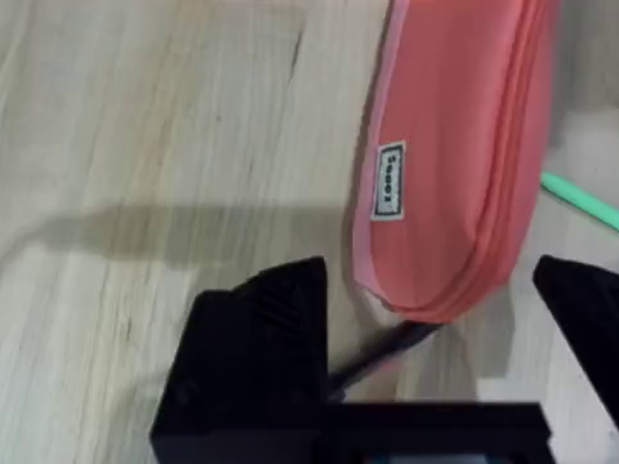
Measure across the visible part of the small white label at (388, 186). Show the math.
Physical span: about 3.7 cm
Edges: (387, 220), (390, 145)
Span in the image = sqrt((390 - 387)^2 + (220 - 145)^2) = 75 px
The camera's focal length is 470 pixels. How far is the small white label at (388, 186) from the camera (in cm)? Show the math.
Depth = focal length * physical span / span in the image = 470 * 3.7 / 75 = 23.2 cm
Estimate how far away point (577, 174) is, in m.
0.293
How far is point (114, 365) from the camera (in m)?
0.237
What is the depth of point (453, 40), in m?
0.206
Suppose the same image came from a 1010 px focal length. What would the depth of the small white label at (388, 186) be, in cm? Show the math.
Depth = focal length * physical span / span in the image = 1010 * 3.7 / 75 = 49.8 cm
